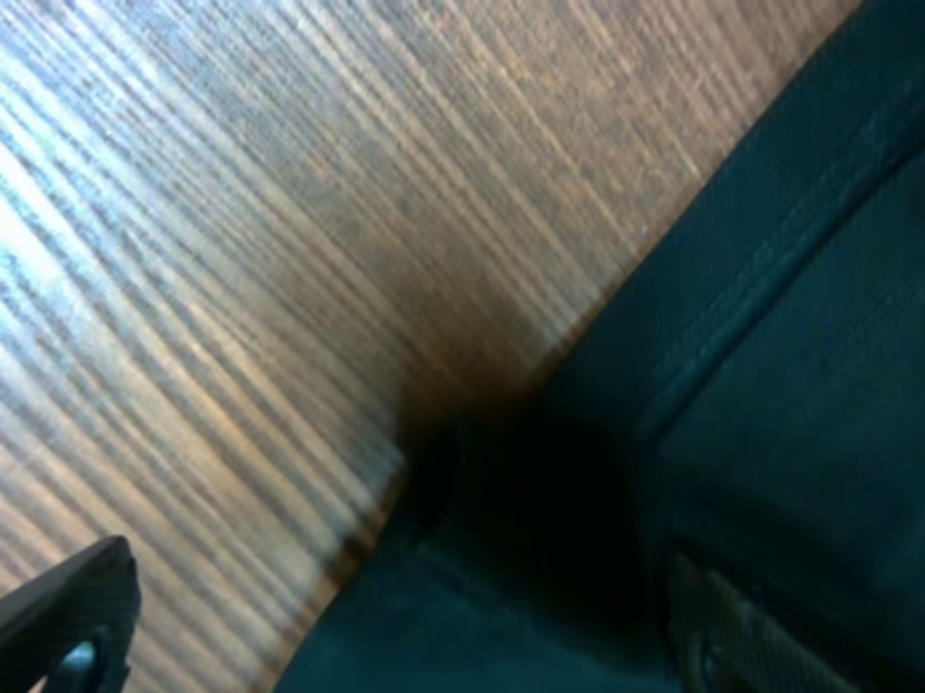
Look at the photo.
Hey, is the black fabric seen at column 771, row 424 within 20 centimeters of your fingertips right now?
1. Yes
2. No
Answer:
1
